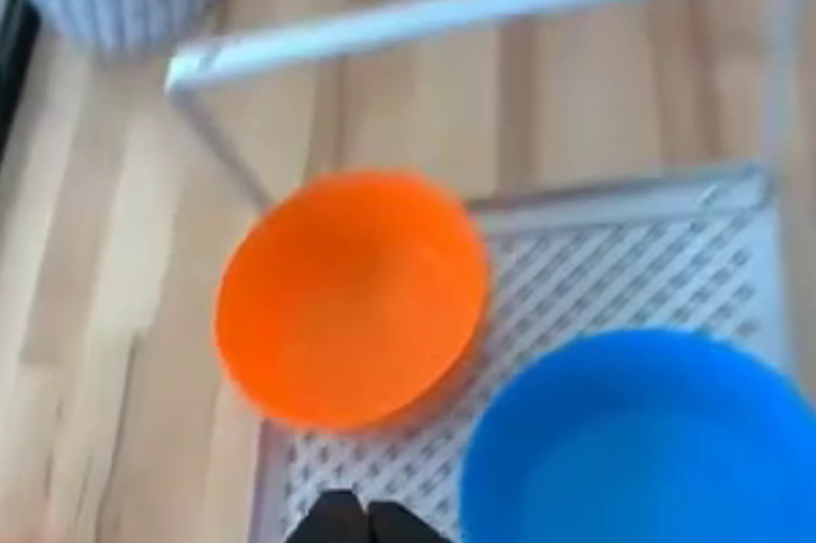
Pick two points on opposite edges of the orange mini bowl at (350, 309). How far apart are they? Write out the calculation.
True size ≈ 11.2 cm
Edges: (352, 173), (352, 429)
Apparent size = 429 - 173 = 256 px
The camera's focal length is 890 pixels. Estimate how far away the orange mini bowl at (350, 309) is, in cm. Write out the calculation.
Distance from the camera = focal length × true size / apparent size = 890 × 11.2 / 256 = 38.9 cm
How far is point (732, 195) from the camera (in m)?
0.37
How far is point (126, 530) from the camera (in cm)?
42.7
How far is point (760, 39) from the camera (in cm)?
39.6
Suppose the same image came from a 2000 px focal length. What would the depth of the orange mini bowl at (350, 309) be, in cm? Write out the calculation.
Distance from the camera = focal length × true size / apparent size = 2000 × 11.2 / 256 = 87.5 cm
